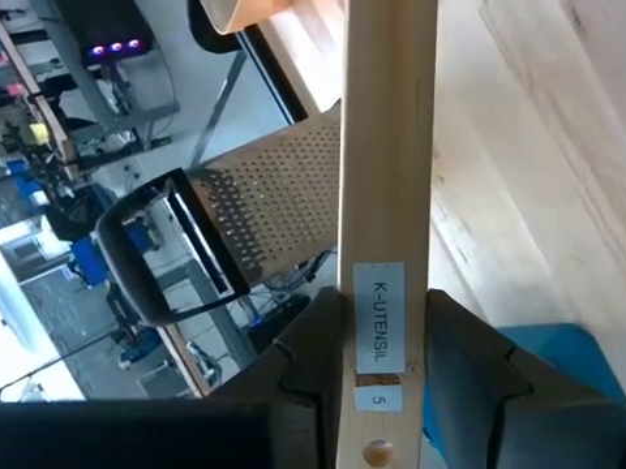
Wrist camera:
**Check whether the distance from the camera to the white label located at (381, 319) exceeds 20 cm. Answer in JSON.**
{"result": false}

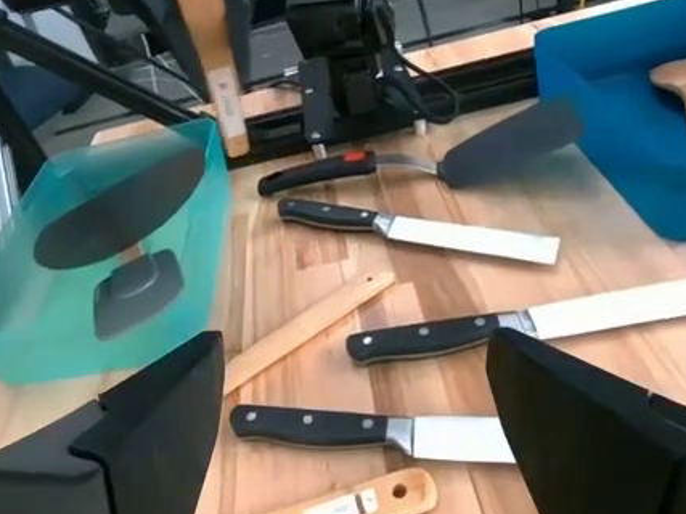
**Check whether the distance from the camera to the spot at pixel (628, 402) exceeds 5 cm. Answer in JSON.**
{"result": true}

